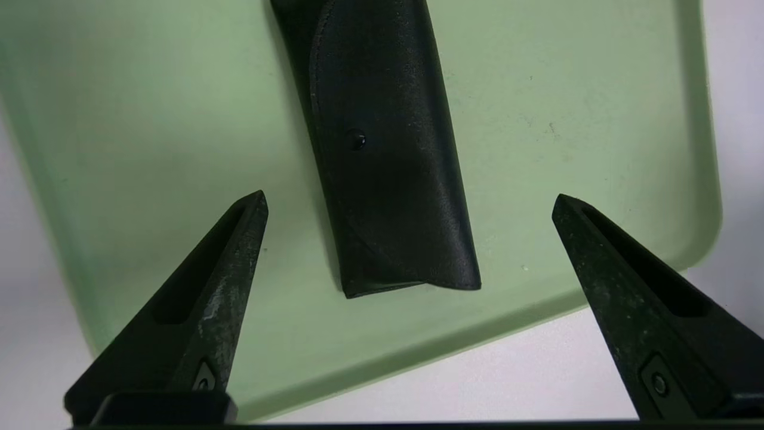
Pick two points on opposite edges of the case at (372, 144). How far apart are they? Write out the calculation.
Real size ≈ 6.8 cm
Opposite edges: (315, 158), (451, 127)
Size in the image = √((451 - 315)² + (158 - 127)²) = 139 px
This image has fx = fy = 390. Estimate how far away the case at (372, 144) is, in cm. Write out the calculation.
Depth = focal length · real size / size in the image = 390 · 6.8 / 139 = 19.1 cm
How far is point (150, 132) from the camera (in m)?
0.188
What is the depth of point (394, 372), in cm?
22.5
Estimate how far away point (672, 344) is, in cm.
7.3
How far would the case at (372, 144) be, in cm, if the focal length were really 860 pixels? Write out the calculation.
Depth = focal length · real size / size in the image = 860 · 6.8 / 139 = 42.1 cm
